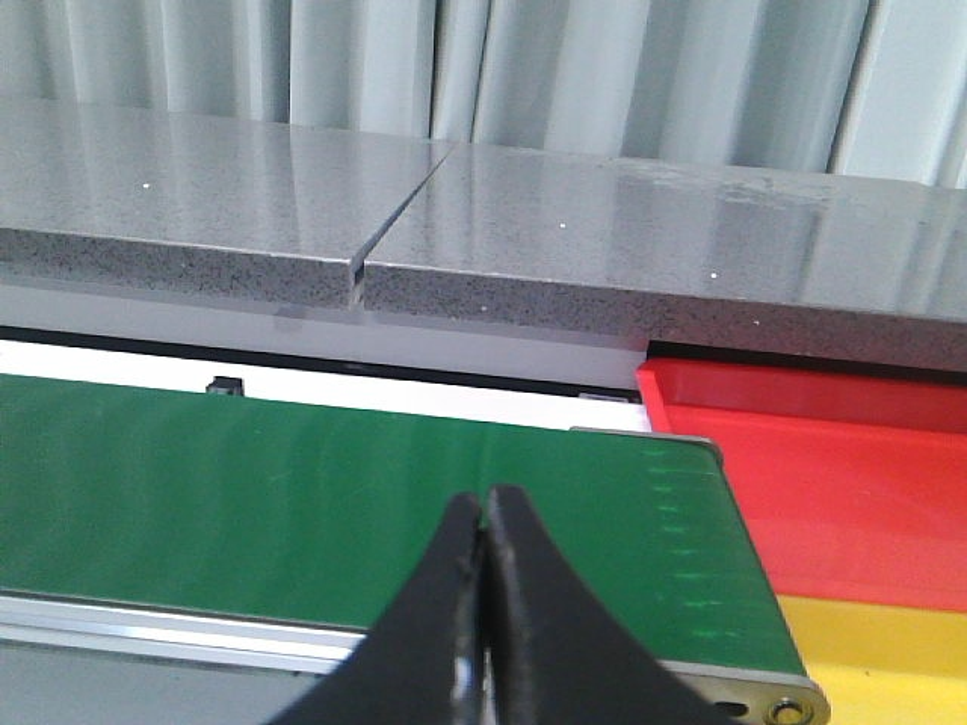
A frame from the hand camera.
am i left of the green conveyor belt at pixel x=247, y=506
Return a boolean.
false
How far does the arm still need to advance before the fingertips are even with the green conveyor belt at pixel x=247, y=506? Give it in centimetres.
17.0 cm more.
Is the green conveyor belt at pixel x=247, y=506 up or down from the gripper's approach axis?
The gripper should go down.
